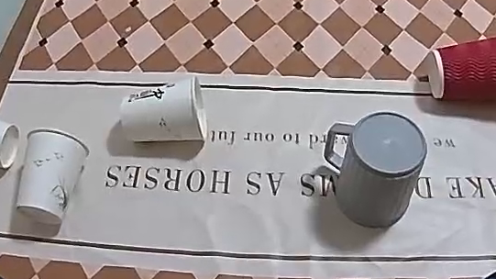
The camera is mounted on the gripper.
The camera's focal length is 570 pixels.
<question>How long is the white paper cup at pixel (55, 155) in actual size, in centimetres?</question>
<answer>9.3 centimetres</answer>
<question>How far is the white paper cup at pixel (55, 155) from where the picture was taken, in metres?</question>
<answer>0.554 metres</answer>
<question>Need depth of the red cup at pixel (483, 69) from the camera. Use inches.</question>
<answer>23.9 inches</answer>
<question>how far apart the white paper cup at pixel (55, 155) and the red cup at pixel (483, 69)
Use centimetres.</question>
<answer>47.9 centimetres</answer>
